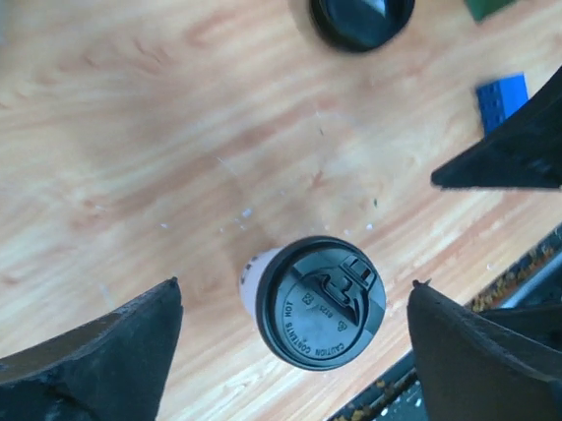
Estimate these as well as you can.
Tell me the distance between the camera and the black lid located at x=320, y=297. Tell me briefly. It's roughly 27.2 cm from the lens.
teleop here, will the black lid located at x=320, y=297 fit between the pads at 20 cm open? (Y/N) Y.
